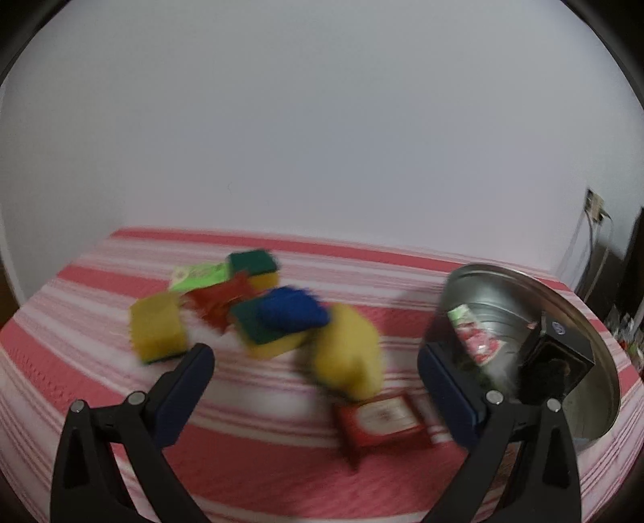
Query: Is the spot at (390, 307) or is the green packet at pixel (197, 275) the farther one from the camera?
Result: the spot at (390, 307)
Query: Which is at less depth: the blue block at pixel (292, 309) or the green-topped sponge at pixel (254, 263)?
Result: the blue block
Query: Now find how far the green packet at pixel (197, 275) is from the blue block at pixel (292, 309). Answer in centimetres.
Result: 13.3 cm
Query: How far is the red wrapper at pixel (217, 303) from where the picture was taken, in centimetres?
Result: 20.9 cm
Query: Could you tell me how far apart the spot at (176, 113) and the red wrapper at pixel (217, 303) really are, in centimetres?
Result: 36.1 cm
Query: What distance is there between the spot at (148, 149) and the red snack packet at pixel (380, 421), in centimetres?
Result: 52.5 cm
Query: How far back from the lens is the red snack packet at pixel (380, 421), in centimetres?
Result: 12.6 cm
